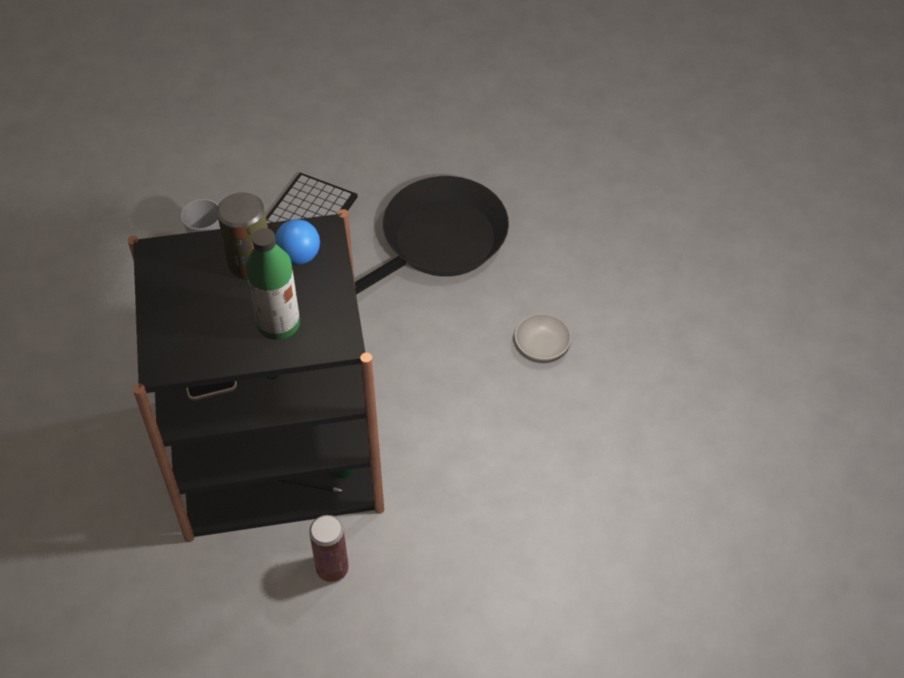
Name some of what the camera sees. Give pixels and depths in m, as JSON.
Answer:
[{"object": "can", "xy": [239, 227], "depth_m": 1.834}]

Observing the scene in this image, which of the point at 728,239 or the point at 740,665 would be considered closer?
the point at 740,665

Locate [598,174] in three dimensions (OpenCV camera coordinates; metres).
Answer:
(0.293, -0.329, 2.650)

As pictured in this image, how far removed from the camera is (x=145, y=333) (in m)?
1.873

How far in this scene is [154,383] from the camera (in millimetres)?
1822

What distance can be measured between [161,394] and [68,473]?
14.48 inches

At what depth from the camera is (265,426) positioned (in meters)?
1.949

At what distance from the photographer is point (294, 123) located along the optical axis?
2731 mm

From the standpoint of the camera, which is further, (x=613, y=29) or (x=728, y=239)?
(x=613, y=29)

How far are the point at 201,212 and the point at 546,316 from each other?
0.673m

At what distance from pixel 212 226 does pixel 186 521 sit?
0.582 metres

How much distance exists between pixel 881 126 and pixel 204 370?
1594mm

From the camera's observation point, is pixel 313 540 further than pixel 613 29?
No

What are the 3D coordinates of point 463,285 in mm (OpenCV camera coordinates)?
(22, -100, 2483)

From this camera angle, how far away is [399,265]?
2459mm

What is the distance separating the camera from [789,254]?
2.529 m

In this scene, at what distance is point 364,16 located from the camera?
115.26 inches

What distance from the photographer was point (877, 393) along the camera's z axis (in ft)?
7.684
